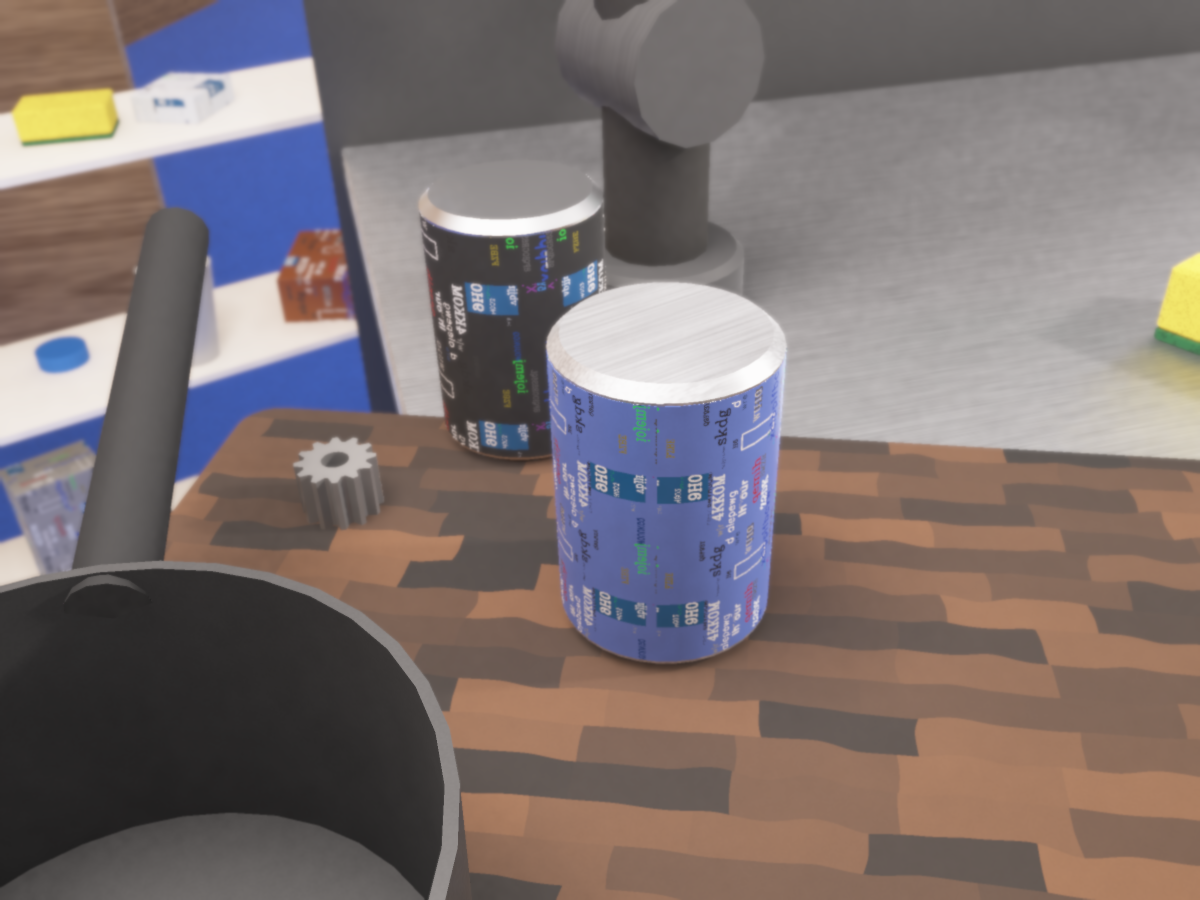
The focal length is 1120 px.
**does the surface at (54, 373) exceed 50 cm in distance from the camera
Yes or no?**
Yes

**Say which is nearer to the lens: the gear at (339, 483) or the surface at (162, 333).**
surface at (162, 333)

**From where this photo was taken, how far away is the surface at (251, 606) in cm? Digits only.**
28.1

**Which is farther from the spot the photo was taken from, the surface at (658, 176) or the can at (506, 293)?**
surface at (658, 176)

